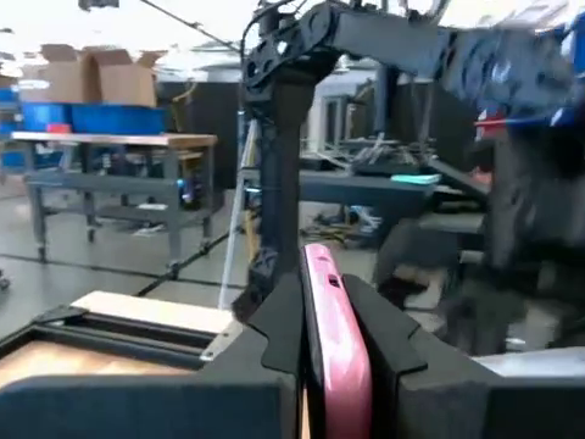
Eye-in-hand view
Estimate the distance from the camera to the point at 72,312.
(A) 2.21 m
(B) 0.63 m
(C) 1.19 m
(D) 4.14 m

B

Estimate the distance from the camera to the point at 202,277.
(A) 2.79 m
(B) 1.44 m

A

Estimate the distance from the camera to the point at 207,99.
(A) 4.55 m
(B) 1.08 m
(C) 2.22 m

A

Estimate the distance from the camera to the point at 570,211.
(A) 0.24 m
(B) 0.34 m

A

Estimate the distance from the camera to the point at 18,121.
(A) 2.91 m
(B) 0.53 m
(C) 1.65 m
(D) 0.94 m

A

